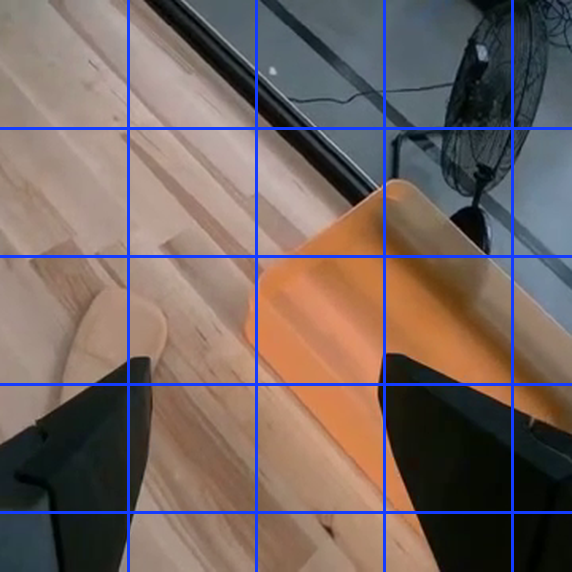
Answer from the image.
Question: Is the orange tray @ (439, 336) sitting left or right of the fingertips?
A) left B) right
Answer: B)

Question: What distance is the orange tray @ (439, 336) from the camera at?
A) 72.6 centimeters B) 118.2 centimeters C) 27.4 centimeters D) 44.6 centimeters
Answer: D)

